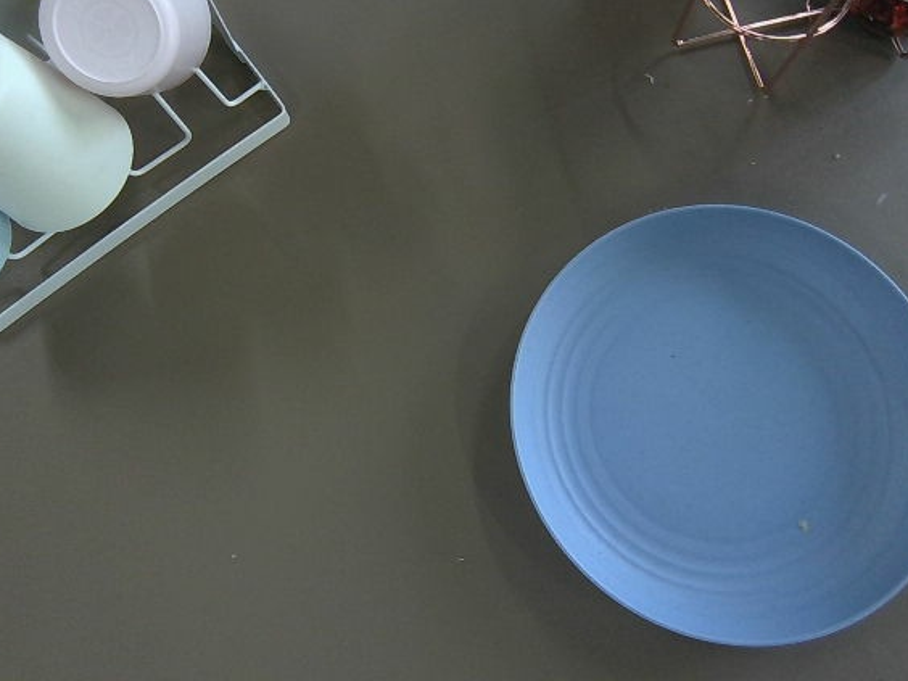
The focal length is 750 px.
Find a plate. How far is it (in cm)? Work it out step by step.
Pixel: (722, 371)
Edge pixels: (718, 206), (718, 641)
Size in the image = 641 - 206 = 435 px
True size ~ 22.6 cm
Distance = focal length * true size / size in the image = 750 * 22.6 / 435 = 39.0 cm
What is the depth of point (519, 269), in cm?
44.3
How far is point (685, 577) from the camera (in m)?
0.385
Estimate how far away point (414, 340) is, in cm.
43.7
